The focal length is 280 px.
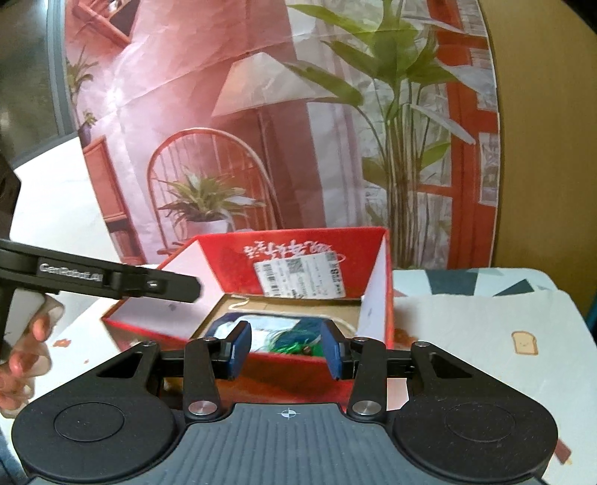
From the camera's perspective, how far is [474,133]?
41.1cm

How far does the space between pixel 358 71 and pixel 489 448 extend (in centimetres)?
57.7

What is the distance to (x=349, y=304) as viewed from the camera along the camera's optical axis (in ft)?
1.369

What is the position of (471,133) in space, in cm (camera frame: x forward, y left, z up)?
(41.3, -35.8, 25.0)

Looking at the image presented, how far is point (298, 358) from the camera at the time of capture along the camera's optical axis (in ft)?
0.615

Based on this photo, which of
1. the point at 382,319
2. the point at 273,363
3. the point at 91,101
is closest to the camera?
the point at 273,363

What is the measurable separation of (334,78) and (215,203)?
432 mm

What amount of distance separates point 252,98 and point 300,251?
0.375m

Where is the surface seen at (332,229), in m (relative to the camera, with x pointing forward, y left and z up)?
(0.378, -0.062, 0.044)

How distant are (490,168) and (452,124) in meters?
0.120

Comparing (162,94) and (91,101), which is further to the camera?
(91,101)

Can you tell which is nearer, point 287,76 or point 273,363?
point 273,363

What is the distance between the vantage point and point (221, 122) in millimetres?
584

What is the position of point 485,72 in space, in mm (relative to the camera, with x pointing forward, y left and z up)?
(334, -376, 358)

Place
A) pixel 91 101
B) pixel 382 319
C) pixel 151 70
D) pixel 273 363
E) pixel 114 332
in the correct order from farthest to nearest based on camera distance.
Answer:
1. pixel 91 101
2. pixel 151 70
3. pixel 114 332
4. pixel 382 319
5. pixel 273 363

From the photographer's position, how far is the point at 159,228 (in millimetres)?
839

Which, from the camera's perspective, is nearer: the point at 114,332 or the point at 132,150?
the point at 114,332

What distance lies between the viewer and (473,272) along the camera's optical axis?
0.443m

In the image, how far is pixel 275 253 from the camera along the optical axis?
0.420m

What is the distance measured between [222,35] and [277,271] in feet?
1.765

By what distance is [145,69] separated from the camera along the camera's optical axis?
0.559 metres

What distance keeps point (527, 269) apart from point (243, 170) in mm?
666

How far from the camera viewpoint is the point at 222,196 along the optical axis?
27.23 inches
